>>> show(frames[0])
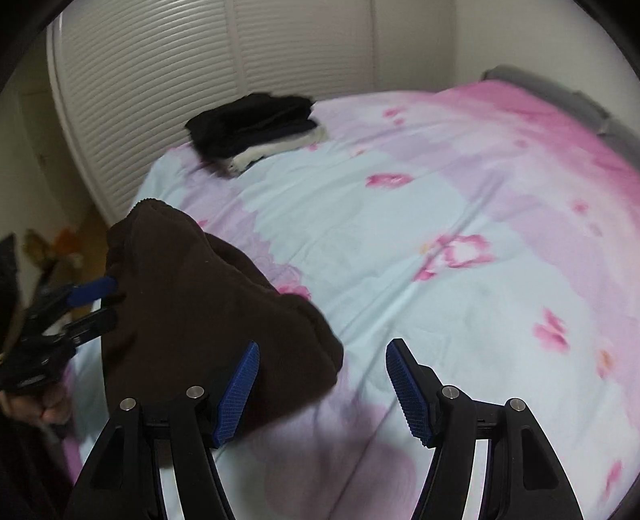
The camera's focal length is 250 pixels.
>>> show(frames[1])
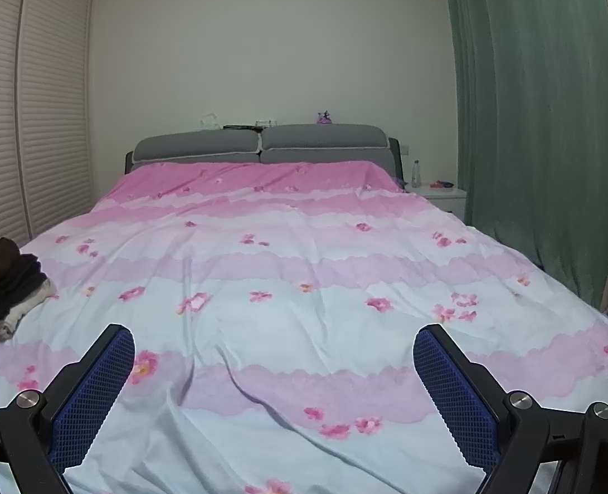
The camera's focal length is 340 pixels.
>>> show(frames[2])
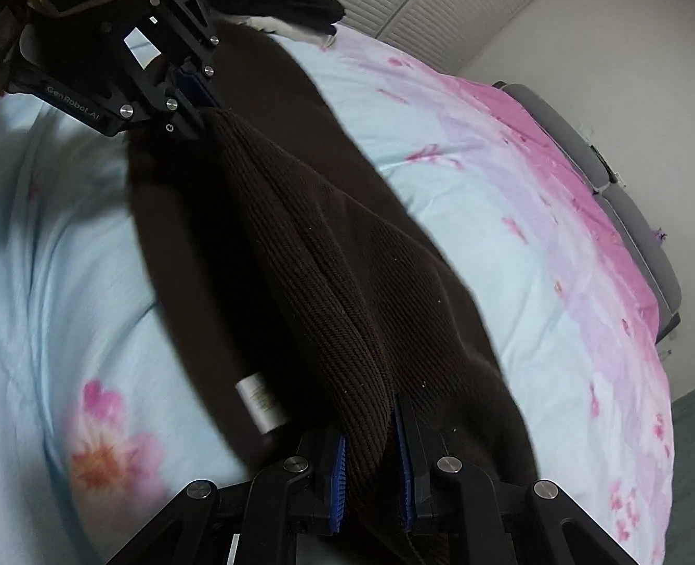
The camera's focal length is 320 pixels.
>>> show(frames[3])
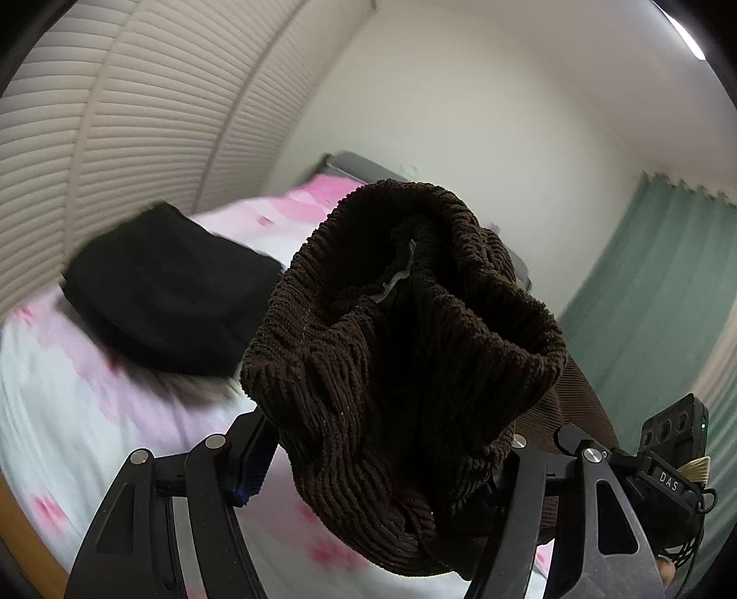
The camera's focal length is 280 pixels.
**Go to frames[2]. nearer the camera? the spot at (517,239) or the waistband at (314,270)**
the waistband at (314,270)

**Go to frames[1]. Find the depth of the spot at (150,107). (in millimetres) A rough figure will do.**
approximately 2282 mm

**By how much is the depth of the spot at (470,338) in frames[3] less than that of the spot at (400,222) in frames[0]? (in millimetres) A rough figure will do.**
230 mm

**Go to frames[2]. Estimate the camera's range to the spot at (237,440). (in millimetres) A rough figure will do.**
approximately 113 mm

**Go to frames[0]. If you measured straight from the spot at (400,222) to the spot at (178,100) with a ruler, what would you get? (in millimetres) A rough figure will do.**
approximately 1214 mm

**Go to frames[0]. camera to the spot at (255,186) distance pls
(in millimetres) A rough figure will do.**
approximately 428 mm

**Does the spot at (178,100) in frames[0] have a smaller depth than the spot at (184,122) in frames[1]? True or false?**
true

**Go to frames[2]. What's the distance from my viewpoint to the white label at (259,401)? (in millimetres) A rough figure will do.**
approximately 123 mm

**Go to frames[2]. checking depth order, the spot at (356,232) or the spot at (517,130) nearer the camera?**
the spot at (356,232)

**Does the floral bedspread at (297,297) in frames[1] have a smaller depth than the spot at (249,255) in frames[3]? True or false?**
false

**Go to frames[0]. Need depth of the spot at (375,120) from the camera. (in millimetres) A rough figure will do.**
approximately 575 mm

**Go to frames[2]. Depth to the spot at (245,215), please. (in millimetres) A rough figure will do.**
approximately 123 mm

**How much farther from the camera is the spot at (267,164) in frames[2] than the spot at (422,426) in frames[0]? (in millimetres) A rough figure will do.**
73 mm

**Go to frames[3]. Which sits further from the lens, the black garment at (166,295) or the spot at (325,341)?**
the black garment at (166,295)

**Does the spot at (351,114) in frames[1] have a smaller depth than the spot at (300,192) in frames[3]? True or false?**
false

